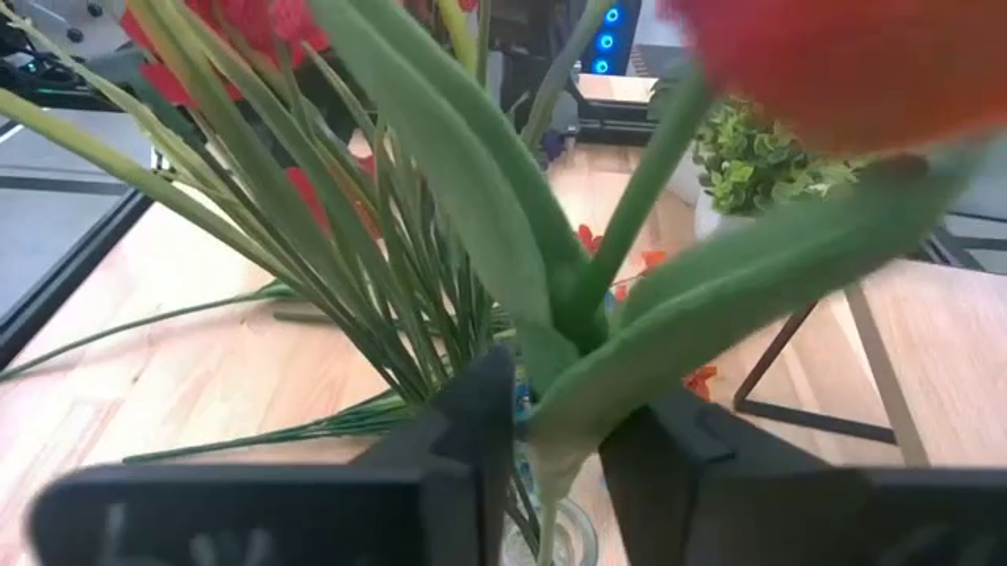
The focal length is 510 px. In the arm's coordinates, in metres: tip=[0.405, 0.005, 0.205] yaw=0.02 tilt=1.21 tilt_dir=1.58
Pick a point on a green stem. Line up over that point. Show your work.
Green stem: pixel (260, 296)
Going straight down, the gripper lands at: (551, 366)
Error right in the picture ≈ -0.193 m
Error up in the picture ≈ 0.219 m
Picture right, in the arm's axes = (cos(yaw), sin(yaw)) = (cos(0.02), sin(0.02)) = (1.000, 0.020)
Picture up, in the arm's axes = (-sin(yaw), cos(yaw)) = (-0.020, 1.000)
Move = error right × picture right + error up × picture up = -0.193 × (1.000, 0.020) + 0.219 × (-0.020, 1.000) = (-0.197, 0.215) m
New position = tip + move = (0.405, 0.005) + (-0.197, 0.215) = (0.208, 0.220) m
Distance to move = √((-0.197)² + 0.215²) = 0.292 m
Lined up before the move (within 0.02 m)? 0.292 ≥ 0.02, so no
